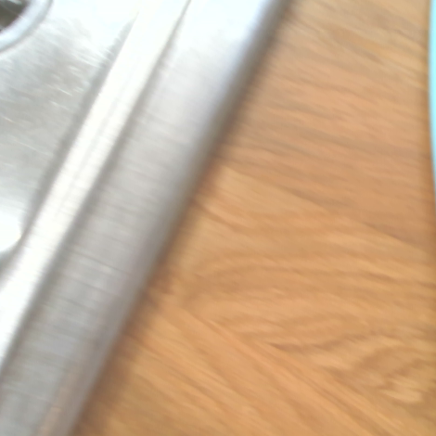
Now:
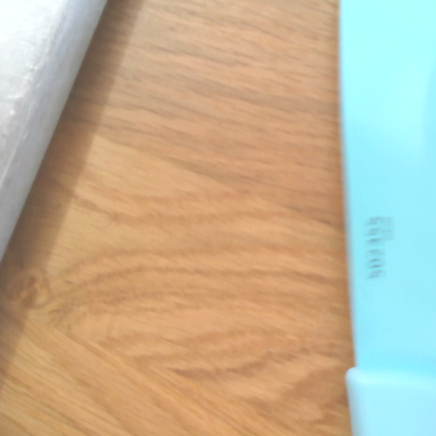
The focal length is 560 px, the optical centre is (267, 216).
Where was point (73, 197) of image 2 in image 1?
[205, 212]
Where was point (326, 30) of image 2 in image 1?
[404, 94]
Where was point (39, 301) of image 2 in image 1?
[172, 289]
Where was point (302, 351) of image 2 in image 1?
[369, 334]
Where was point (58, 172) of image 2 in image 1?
[195, 191]
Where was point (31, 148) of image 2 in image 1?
[185, 175]
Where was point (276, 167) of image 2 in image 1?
[359, 196]
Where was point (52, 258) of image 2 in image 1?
[186, 256]
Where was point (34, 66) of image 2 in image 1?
[194, 115]
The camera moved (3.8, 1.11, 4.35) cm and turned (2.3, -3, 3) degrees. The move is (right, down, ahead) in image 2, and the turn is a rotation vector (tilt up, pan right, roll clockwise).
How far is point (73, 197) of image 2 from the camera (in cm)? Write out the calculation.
Same point in image 1: (205, 212)
Lens distortion: small
With the camera's turn undone = (205, 212) rotated by (-2.3, 3, -3) degrees = (235, 237)
Shift in x = 235 - 73 = 162 px
Pixels from centre = 235 - 267 = -32 px
Depth = (focal length · move right - pixels from centre · move ahead) / shift = (560 · 3.8 - (-32) · 4.35) / 162 = (2128 - (-139.2)) / 162 = 2267.2 / 162 = 14.0 cm
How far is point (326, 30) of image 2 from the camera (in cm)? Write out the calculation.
Same point in image 1: (404, 94)
Lens distortion: small
With the camera's turn undone = (404, 94) rotated by (-2.3, 3, -3) degrees = (428, 108)
Shift in x = 428 - 326 = 102 px
Pixels from centre = 428 - 267 = 161 px
Depth = (focal length · move right - pixels from centre · move ahead) / shift = (560 · 3.8 - 161 · 4.35) / 102 = (2128 - 700.35) / 102 = 1427.65 / 102 = 14.0 cm
